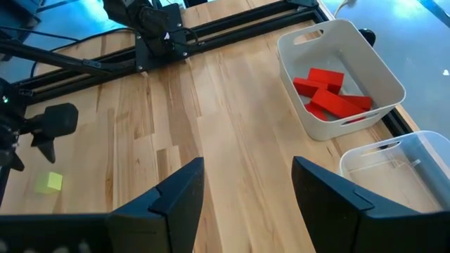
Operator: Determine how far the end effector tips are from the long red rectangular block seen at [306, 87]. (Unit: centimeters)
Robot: 34.6 cm
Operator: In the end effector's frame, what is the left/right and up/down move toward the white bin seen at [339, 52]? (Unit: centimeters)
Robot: 20.9 cm right, 3.5 cm up
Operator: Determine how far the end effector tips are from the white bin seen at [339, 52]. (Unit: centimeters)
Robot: 43.6 cm
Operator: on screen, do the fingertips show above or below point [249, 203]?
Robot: above
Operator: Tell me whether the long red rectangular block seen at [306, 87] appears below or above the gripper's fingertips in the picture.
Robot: above
